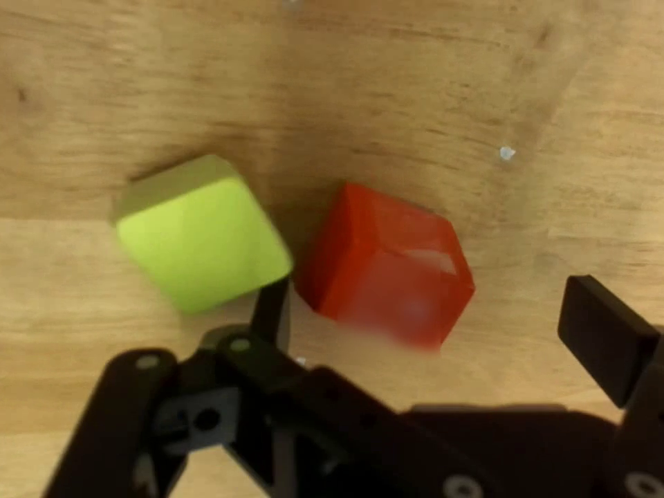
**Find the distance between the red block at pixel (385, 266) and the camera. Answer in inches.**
5.2

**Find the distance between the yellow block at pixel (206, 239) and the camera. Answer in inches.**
4.8

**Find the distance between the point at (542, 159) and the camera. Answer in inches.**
6.5

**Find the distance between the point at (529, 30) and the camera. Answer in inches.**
5.8

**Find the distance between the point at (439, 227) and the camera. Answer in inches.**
6.1

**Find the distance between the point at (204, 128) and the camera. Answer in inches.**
5.5

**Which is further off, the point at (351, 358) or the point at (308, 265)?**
point at (351, 358)

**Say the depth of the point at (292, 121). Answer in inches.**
5.7

